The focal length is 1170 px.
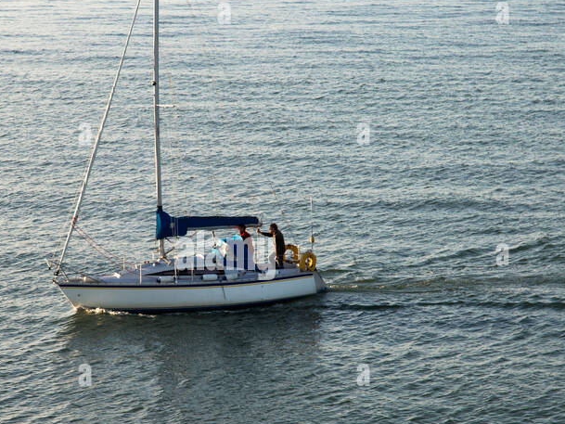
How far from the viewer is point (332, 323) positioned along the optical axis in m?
64.5

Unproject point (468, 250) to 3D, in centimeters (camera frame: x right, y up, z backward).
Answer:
(1125, -238, -7134)

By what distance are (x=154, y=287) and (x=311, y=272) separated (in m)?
8.89

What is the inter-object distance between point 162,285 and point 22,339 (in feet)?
27.2

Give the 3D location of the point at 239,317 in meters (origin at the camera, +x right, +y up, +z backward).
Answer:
(-2.42, -6.00, -66.20)

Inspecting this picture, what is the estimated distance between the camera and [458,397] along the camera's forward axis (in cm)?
5616

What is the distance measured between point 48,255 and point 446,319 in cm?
2570

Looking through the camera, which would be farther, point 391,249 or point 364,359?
point 391,249

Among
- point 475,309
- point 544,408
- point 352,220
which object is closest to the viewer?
point 544,408

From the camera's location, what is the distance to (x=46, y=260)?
72534 mm

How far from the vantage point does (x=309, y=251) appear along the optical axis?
67.7 meters

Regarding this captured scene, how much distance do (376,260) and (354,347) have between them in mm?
10580

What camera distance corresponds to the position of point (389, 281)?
2690 inches

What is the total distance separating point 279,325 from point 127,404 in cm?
1143

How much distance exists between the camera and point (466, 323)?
63600 mm

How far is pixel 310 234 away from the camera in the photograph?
247 ft

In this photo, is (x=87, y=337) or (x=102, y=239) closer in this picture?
(x=87, y=337)

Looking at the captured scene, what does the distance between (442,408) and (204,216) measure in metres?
20.6

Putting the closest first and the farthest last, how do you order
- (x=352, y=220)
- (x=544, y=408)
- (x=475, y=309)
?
(x=544, y=408), (x=475, y=309), (x=352, y=220)

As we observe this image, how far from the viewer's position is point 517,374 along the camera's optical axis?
58.1 meters

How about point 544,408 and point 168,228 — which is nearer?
point 544,408

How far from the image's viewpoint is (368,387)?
5770 cm

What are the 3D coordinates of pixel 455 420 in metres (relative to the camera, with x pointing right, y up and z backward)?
(8.02, -9.69, -54.23)
